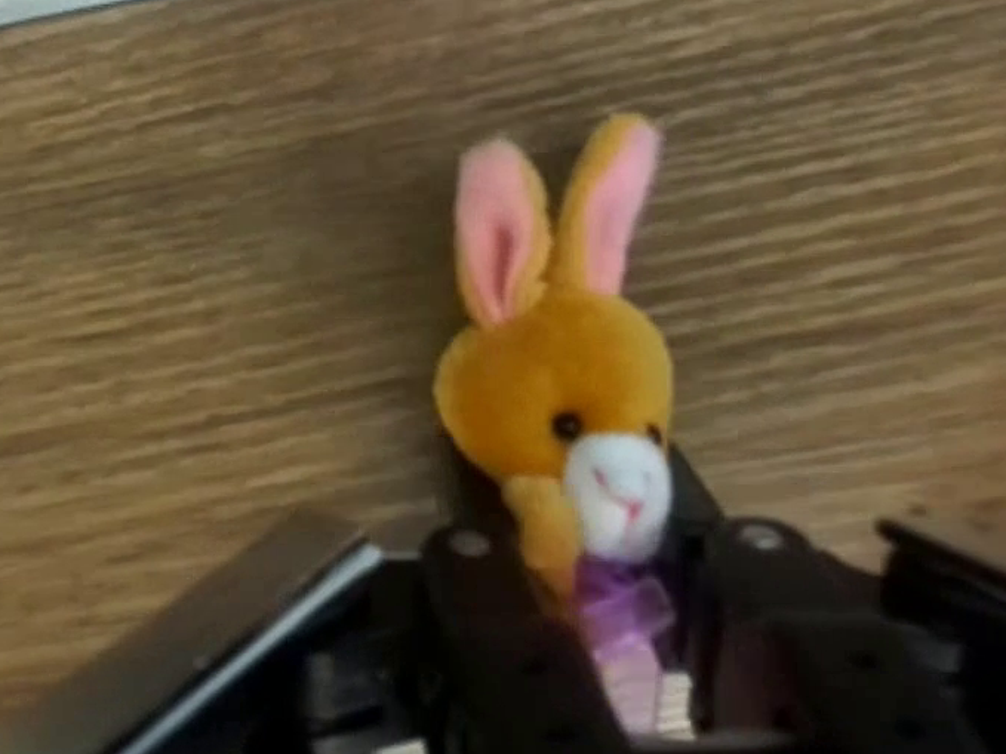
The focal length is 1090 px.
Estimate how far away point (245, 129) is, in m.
0.152
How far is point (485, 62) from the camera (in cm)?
15.0
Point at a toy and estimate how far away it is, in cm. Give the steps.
Position in the image: (556, 365)
Edge pixels: (443, 422), (667, 422)
Size in pixels = 667 - 443 = 224 px
Actual size ~ 3.0 cm
Distance = focal length * actual size / size in pixels = 1090 * 3.0 / 224 = 14.6 cm
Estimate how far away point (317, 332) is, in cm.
16.1
